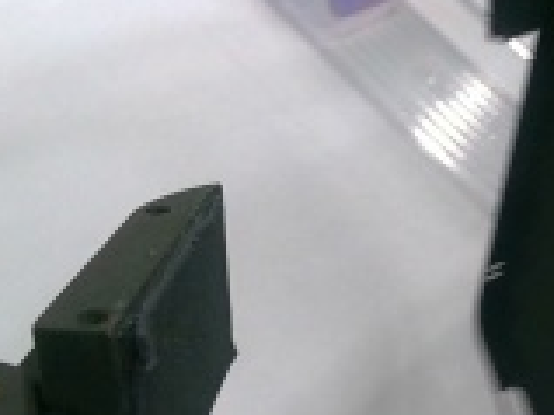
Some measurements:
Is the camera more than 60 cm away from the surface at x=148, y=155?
No
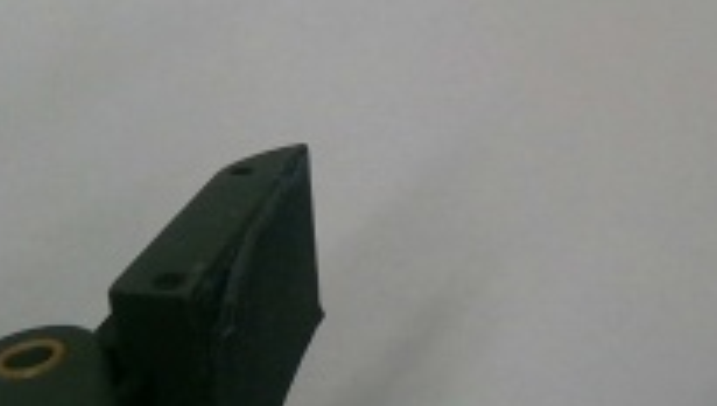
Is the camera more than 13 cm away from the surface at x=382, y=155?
Yes
